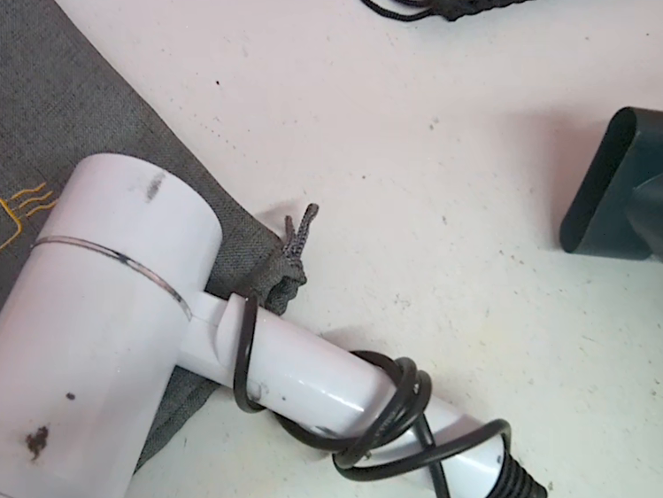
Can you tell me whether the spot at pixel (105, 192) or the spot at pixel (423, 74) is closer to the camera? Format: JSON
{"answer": "spot at pixel (105, 192)"}
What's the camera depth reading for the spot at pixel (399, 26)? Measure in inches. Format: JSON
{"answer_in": 14.9}
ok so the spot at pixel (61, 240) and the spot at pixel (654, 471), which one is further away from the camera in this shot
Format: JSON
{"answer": "spot at pixel (654, 471)"}
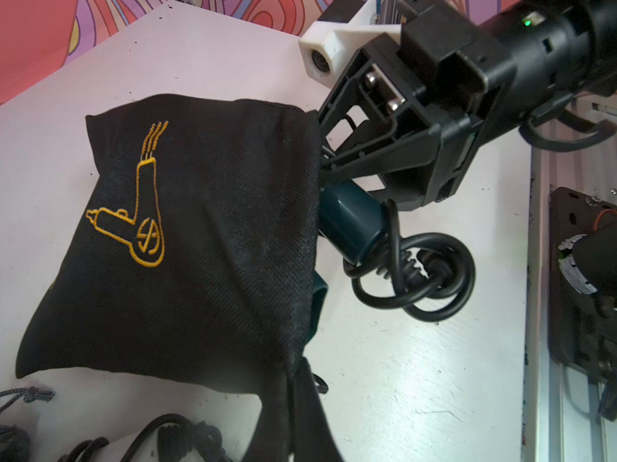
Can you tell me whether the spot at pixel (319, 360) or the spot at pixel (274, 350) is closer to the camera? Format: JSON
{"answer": "spot at pixel (274, 350)"}
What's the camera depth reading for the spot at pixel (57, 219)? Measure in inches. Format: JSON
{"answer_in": 10.5}
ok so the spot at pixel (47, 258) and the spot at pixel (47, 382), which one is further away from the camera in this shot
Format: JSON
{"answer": "spot at pixel (47, 258)"}
